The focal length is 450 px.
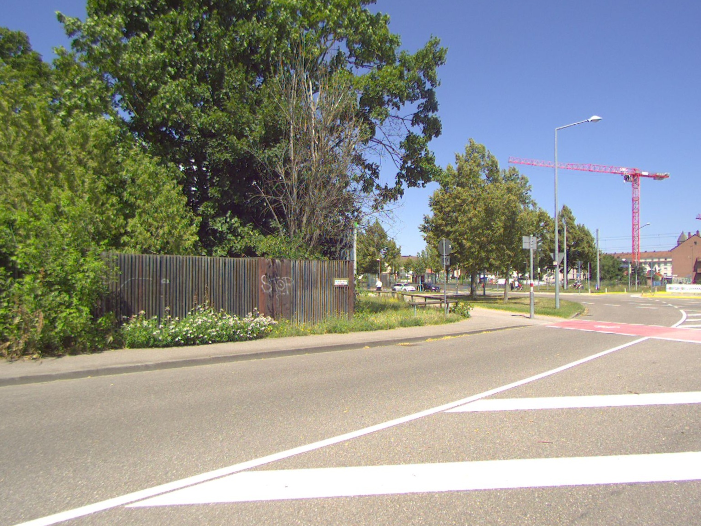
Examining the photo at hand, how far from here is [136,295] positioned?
10230mm

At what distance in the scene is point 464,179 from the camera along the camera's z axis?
39.2 metres

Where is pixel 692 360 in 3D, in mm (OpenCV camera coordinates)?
(6246, 1726, 8608)

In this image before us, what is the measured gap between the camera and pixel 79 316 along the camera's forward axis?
8.41m

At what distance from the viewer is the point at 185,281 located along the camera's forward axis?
36.1 ft

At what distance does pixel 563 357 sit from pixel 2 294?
36.2ft

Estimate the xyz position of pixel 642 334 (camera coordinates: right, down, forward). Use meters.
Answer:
(7.93, 1.87, 12.76)

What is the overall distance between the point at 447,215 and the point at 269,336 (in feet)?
98.0

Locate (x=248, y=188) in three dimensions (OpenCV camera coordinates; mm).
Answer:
(-3586, -2504, 15638)

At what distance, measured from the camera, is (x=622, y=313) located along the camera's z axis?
68.3 feet

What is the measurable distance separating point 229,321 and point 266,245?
3.50m

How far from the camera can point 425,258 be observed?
80.8 metres

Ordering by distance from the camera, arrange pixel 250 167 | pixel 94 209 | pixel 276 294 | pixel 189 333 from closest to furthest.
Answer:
pixel 189 333 < pixel 94 209 < pixel 276 294 < pixel 250 167

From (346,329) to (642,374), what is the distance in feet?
24.2

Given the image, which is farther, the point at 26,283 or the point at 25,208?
the point at 25,208

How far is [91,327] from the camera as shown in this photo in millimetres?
9215

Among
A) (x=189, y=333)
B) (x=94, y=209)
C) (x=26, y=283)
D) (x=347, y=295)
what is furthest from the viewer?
(x=347, y=295)

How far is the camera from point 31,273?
28.4 ft

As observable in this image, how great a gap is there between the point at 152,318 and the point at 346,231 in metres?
6.65

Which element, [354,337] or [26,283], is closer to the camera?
[26,283]

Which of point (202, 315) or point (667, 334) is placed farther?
point (667, 334)

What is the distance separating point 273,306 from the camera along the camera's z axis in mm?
12518

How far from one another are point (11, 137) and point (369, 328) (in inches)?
408
